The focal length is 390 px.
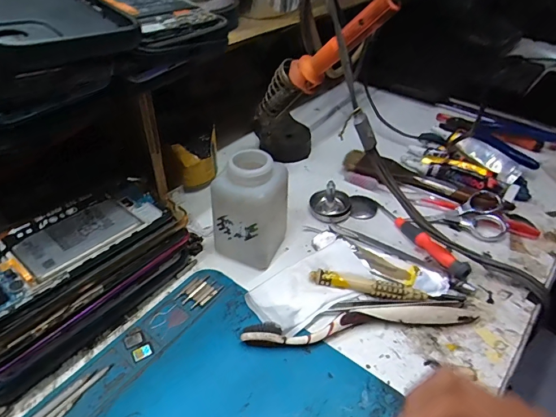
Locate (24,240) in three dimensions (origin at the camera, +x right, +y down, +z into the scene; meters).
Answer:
(-0.169, 0.022, 0.247)

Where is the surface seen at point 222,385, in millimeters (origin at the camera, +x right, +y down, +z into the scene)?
(-38, 120, 262)

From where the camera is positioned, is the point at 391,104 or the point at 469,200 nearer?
the point at 469,200

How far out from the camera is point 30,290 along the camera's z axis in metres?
0.223

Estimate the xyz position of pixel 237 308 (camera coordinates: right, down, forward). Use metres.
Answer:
(-0.033, 0.080, 0.310)

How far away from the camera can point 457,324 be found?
12.05 inches

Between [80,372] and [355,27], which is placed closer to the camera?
[80,372]

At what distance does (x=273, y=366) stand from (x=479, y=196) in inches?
10.65

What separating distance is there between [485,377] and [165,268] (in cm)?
24.7

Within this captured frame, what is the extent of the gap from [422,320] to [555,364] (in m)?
1.075

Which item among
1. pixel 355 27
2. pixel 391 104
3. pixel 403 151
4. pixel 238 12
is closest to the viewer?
pixel 355 27

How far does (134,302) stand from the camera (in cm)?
30.1

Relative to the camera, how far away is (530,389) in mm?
1070

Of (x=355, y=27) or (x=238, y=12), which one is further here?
(x=238, y=12)

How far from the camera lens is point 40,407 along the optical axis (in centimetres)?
24.4

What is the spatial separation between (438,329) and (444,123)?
33.7 centimetres

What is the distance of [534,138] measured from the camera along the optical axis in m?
0.508

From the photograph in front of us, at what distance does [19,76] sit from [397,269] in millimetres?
304

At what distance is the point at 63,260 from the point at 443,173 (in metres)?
0.379

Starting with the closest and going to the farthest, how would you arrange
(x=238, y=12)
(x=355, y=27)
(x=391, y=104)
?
1. (x=355, y=27)
2. (x=238, y=12)
3. (x=391, y=104)

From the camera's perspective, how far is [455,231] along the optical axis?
39.0cm

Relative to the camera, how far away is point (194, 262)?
0.345 m

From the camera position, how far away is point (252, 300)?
304mm
